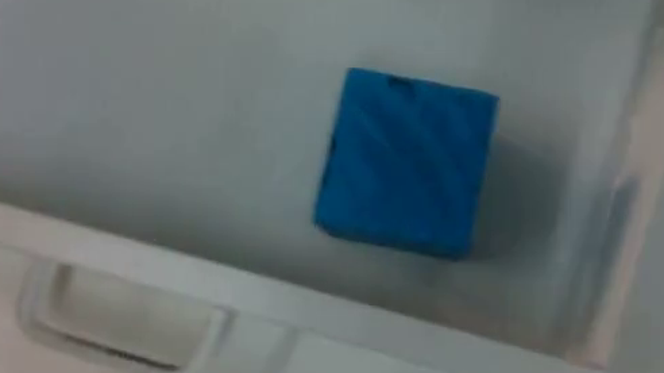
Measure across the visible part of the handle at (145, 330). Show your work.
Physical size ≈ 7.8 cm
Endpoints: (21, 295), (215, 351)
Apparent size = √((215 - 21)² + (351 - 295)²) = 202 px
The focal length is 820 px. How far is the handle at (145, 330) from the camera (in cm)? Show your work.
Distance = focal length × physical size / apparent size = 820 × 7.8 / 202 = 31.7 cm
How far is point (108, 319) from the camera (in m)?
0.313
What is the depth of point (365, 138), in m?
0.268
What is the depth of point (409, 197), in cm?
26.4
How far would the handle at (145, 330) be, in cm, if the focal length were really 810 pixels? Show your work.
Distance = focal length × physical size / apparent size = 810 × 7.8 / 202 = 31.3 cm
